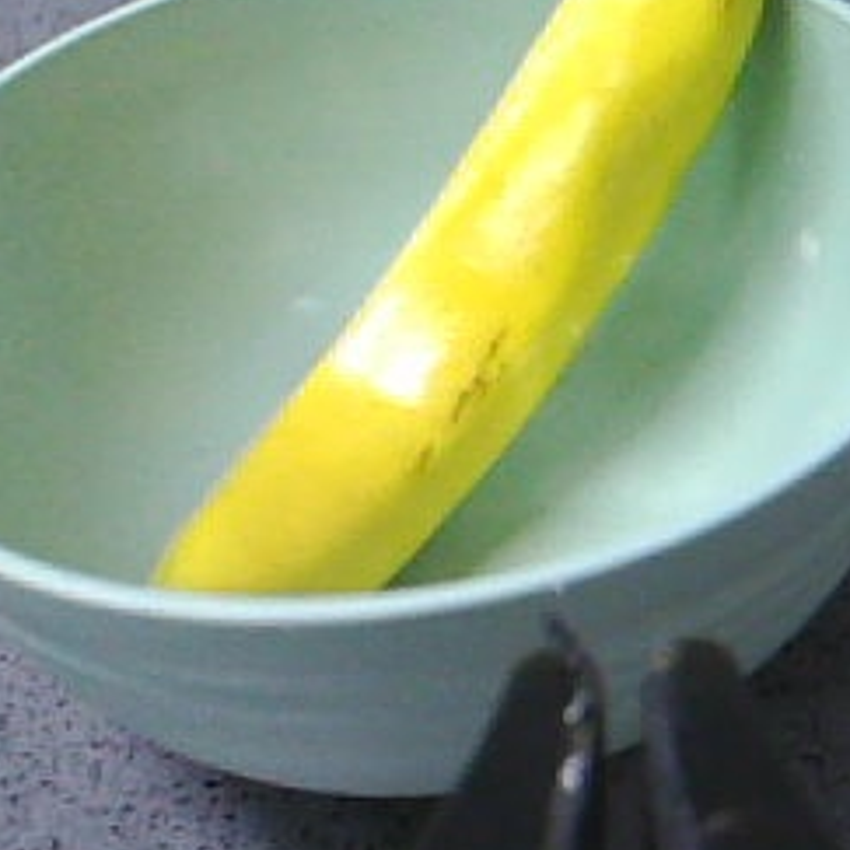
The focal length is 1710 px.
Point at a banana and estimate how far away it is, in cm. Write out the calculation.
Position in the image: (487, 302)
Edges: (430, 210), (589, 324)
Apparent size = √((589 − 430)² + (324 − 210)²) = 196 px
Actual size ≈ 3.9 cm
Depth = focal length × actual size / apparent size = 1710 × 3.9 / 196 = 34.0 cm
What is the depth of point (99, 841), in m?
0.31
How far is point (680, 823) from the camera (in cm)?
8.8
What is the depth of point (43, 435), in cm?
32.8
